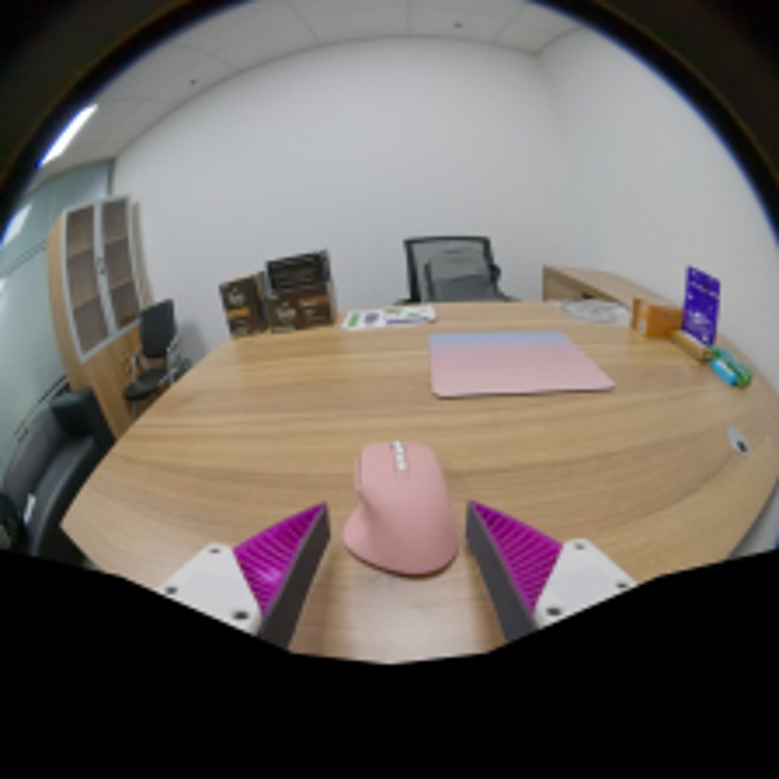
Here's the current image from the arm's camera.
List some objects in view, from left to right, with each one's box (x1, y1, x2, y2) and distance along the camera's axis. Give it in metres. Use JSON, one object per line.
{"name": "black mesh office chair", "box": [125, 299, 191, 417], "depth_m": 1.668}
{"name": "black cardboard box", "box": [219, 275, 268, 337], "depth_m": 0.643}
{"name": "black cardboard box", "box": [264, 282, 337, 334], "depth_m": 0.643}
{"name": "black cardboard box", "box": [264, 250, 330, 292], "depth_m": 0.611}
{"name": "pink computer mouse", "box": [344, 442, 459, 574], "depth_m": 0.177}
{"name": "black mesh office chair", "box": [403, 236, 511, 303], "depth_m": 1.259}
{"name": "pink mouse pad", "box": [431, 330, 616, 396], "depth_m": 0.422}

